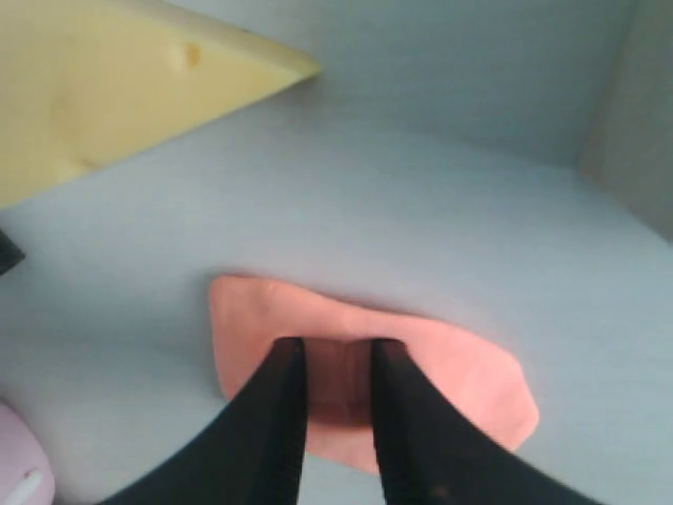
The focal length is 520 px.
checking depth order, the spot at pixel (181, 242) or the spot at pixel (431, 37) nearer the camera? The spot at pixel (431, 37)
Judging from the image, how far is the spot at pixel (431, 37) from the spot at pixel (561, 347)? 7.8 cm
Give me the depth of the spot at pixel (365, 241). 12.3 cm
Of the spot at pixel (412, 107) and the spot at pixel (100, 129), is the latter farther from the camera? Yes or no? No
